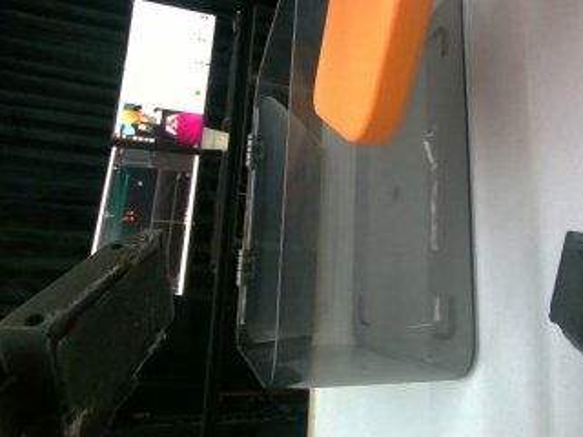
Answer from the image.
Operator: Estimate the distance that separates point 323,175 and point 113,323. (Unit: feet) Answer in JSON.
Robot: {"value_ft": 0.4}
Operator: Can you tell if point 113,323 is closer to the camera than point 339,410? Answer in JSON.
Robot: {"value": true}
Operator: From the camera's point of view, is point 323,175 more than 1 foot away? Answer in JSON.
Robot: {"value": false}
